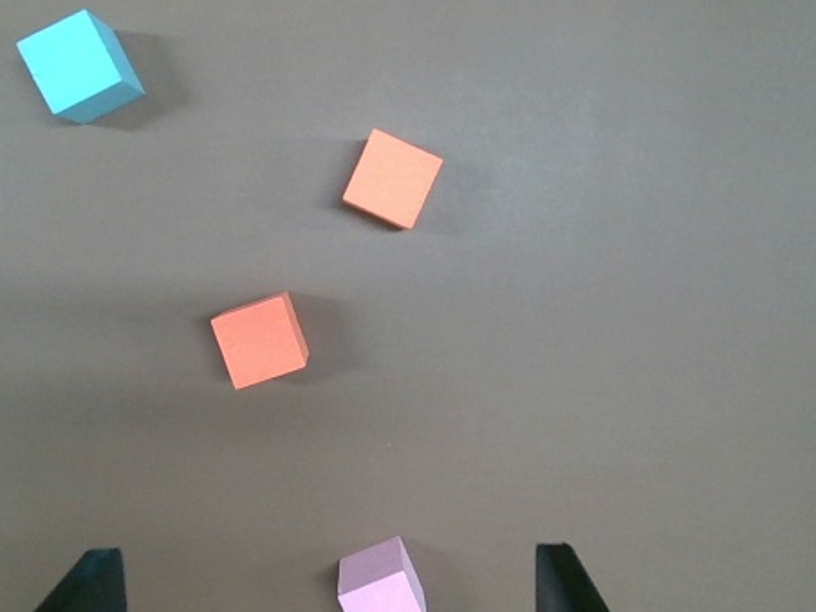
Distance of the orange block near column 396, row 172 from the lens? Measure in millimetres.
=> 538 millimetres.
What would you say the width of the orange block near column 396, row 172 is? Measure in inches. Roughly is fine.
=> I'd put it at 2 inches.
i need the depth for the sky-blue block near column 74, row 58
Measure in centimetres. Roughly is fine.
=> Roughly 52 centimetres.
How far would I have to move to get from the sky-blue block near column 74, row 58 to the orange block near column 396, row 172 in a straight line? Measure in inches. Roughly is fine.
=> 10 inches
